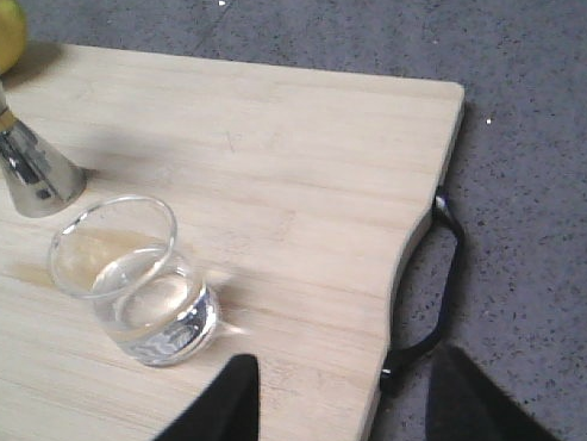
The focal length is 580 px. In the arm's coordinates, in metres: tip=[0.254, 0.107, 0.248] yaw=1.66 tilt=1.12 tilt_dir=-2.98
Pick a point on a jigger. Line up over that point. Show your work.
Jigger: at (18, 156)
Spot straight below the gripper: below the image
Offset right in the image ≈ -0.175 m
Offset up in the image ≈ 0.177 m
Image right, in the arm's axes = (cos(yaw), sin(yaw)) = (cos(1.66), sin(1.66)) = (-0.089, 0.996)
Image up, in the arm's axes = (-sin(yaw), cos(yaw)) = (-0.996, -0.089)
Move = offset right × image right + offset up × image up = -0.175 × (-0.089, 0.996) + 0.177 × (-0.996, -0.089) = (-0.161, -0.190) m
Goal = tip + move = (0.254, 0.107) + (-0.161, -0.190) = (0.093, -0.083) m
Distance to move = √((-0.161)² + (-0.190)²) = 0.249 m
Lined up before the move (within 0.02 m)? 0.249 ≥ 0.02, so no
